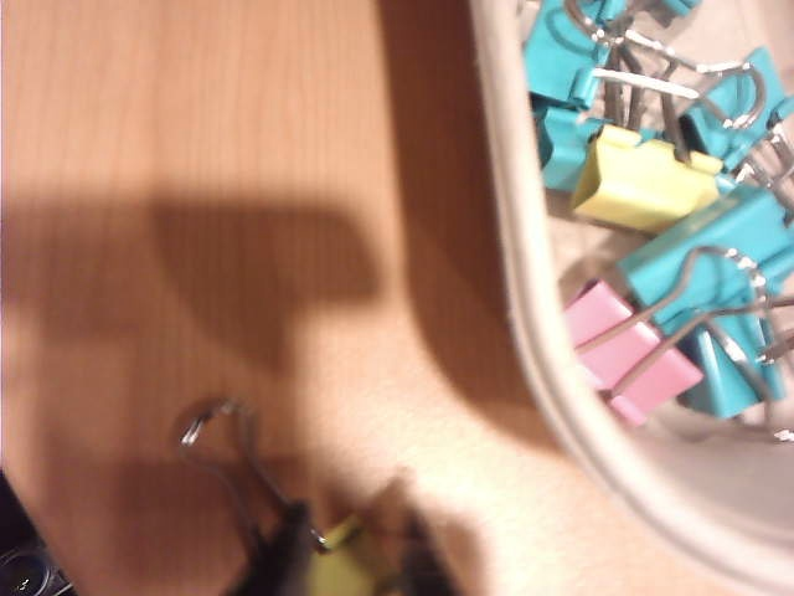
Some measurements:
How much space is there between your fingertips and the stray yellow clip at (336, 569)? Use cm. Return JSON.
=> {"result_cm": 1.3}
